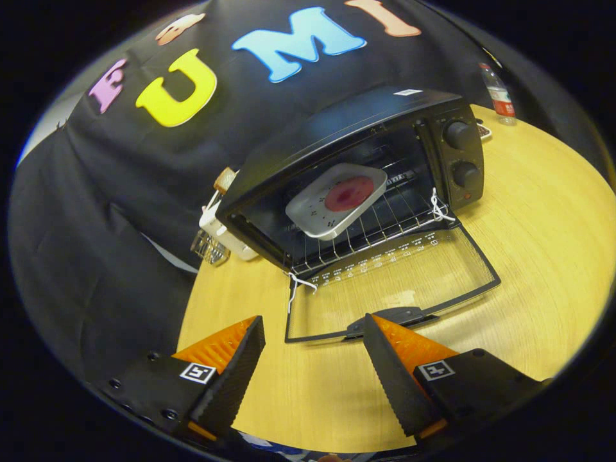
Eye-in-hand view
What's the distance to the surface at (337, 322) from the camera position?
0.237 m
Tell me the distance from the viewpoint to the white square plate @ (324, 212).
0.337 m
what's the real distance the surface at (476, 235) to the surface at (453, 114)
0.180 m
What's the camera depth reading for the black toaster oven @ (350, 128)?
0.182 m
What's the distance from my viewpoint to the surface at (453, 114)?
0.137 m
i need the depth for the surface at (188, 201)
0.710 m
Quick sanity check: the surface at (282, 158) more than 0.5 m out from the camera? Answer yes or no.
No
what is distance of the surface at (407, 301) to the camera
0.206 m
